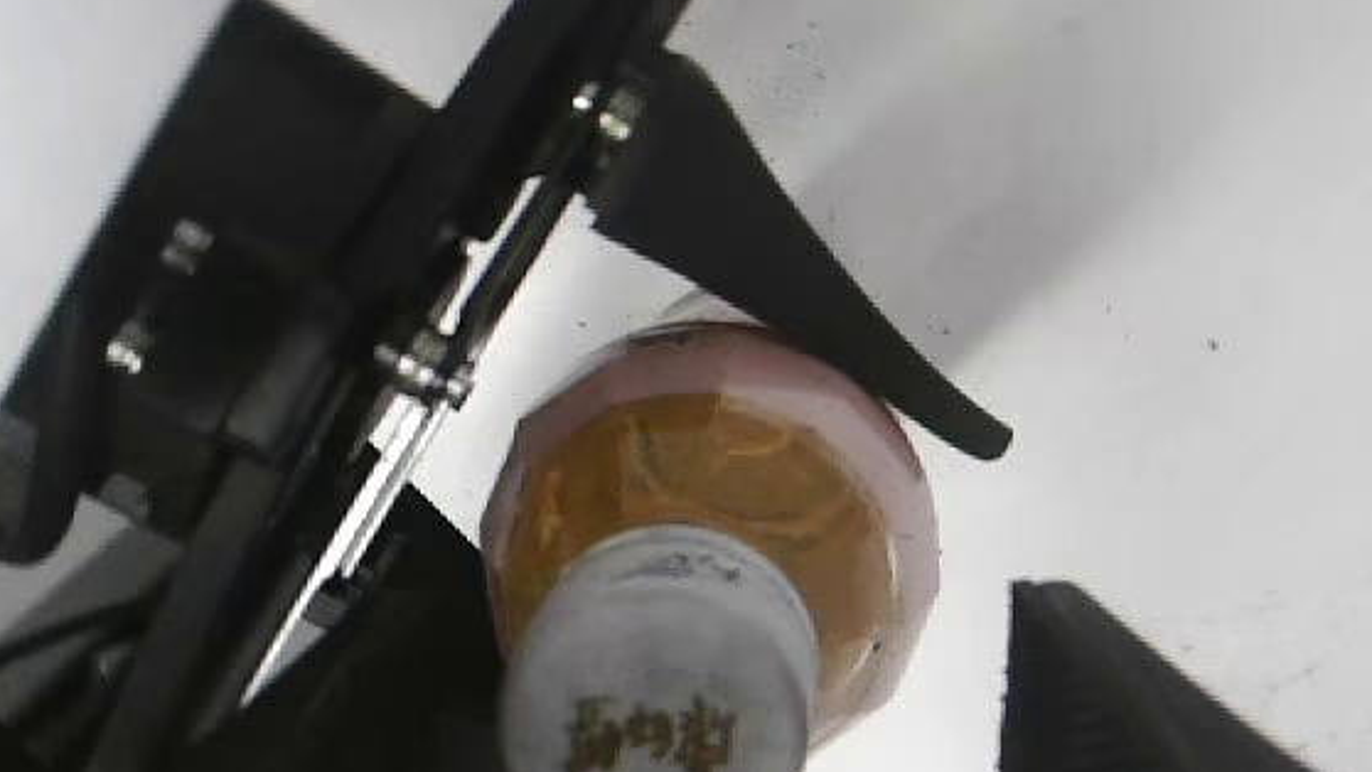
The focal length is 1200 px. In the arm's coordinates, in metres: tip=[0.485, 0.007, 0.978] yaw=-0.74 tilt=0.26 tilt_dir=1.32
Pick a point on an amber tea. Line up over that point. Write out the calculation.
Amber tea: at (729, 475)
Spot straight below the gripper: (722, 679)
Offset right in the picture: about -0.003 m
Offset up in the picture: about 0.015 m
Picture right, in the arm's axes = (cos(yaw), sin(yaw)) = (cos(-0.74), sin(-0.74)) = (0.738, -0.674)
Picture up, in the arm's axes = (-sin(yaw), cos(yaw)) = (0.674, 0.738)
Move = offset right * picture right + offset up * picture up = -0.003 * (0.738, -0.674) + 0.015 * (0.674, 0.738) = (0.008, 0.013) m
Target = tip + move = (0.485, 0.007) + (0.008, 0.013) = (0.493, 0.020) m
Distance to move = sqrt(0.008^2 + 0.013^2) = 0.015 m
Lined up before the move (within 0.02 m)? 0.015 < 0.02, so yes
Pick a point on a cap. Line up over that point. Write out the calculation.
Cap: at (660, 731)
Spot straight below the gripper: (722, 679)
Offset right in the picture: about -0.005 m
Offset up in the picture: about 0.000 m
Picture right, in the arm's axes = (cos(yaw), sin(yaw)) = (cos(-0.74), sin(-0.74)) = (0.738, -0.674)
Picture up, in the arm's axes = (-sin(yaw), cos(yaw)) = (0.674, 0.738)
Move = offset right * picture right + offset up * picture up = -0.005 * (0.738, -0.674) + 0.000 * (0.674, 0.738) = (-0.004, 0.003) m
Target = tip + move = (0.485, 0.007) + (-0.004, 0.003) = (0.481, 0.010) m
Distance to move = sqrt((-0.004)^2 + 0.003^2) = 0.005 m
Lined up before the move (within 0.02 m)? 0.005 < 0.02, so yes
